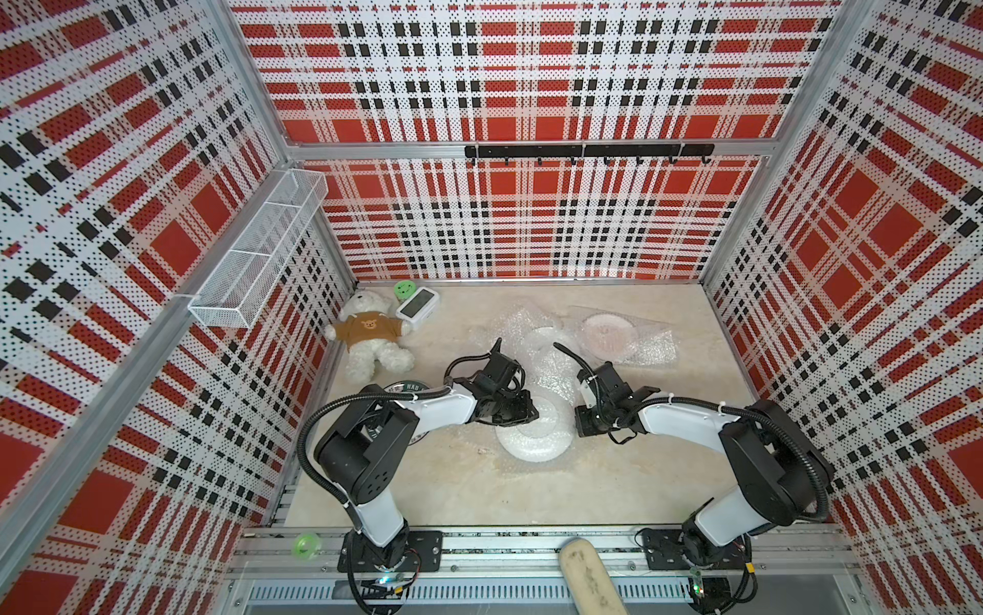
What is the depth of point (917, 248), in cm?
62.5
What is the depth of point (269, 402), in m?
0.867
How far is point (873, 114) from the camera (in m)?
0.696
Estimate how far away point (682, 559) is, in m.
0.733
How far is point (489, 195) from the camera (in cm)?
104.3
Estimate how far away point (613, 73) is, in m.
0.803
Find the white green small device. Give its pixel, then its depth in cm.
(413, 310), 110.0 cm
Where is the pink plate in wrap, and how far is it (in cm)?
(609, 337), 108.5 cm
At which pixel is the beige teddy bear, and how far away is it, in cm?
(373, 334), 103.0 cm
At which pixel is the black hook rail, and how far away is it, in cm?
(572, 154), 89.4 cm
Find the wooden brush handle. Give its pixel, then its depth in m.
(593, 589), 0.672 m
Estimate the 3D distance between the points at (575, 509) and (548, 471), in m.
0.093
